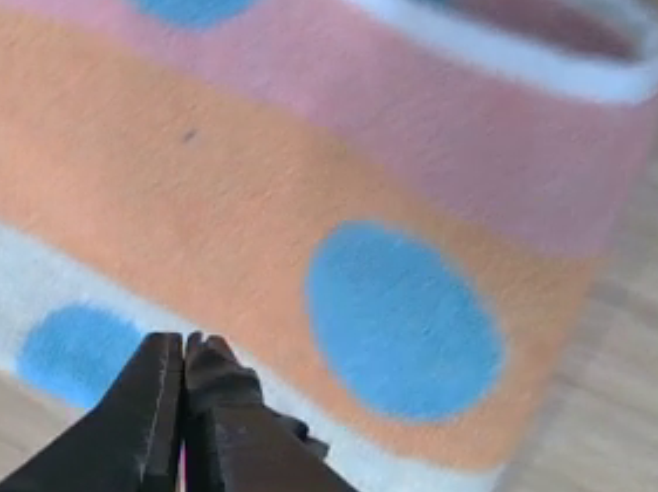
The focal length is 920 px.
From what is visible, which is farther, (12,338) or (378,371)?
(12,338)

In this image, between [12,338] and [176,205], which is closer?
[176,205]

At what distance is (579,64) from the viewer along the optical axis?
16.2cm

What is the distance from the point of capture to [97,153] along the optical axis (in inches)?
8.23

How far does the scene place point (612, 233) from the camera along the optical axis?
191mm

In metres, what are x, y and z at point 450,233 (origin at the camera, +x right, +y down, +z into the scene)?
(0.023, -0.003, 0.185)

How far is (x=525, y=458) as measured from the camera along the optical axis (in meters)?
0.22

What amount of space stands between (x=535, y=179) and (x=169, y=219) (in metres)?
0.08

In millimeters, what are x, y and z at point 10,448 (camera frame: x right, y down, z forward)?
(-107, 68, 298)

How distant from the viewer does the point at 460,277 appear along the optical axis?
0.620ft

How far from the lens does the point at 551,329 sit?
0.620 ft

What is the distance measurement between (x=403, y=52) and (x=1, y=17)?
0.311 feet

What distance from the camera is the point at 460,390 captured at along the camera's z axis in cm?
20.2

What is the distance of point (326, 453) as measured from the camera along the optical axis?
0.22m

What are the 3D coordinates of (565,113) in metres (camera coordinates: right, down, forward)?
(0.041, -0.023, 0.167)

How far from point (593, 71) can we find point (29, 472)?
0.12m

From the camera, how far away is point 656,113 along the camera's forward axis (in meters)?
0.17

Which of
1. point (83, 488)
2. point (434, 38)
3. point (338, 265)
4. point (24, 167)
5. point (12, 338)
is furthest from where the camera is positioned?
point (12, 338)

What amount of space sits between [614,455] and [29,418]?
0.576 feet

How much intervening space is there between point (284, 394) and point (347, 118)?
70 millimetres

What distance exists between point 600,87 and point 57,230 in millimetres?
131

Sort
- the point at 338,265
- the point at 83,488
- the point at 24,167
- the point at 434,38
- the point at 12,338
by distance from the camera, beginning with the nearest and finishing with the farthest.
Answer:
the point at 83,488 < the point at 434,38 < the point at 338,265 < the point at 24,167 < the point at 12,338
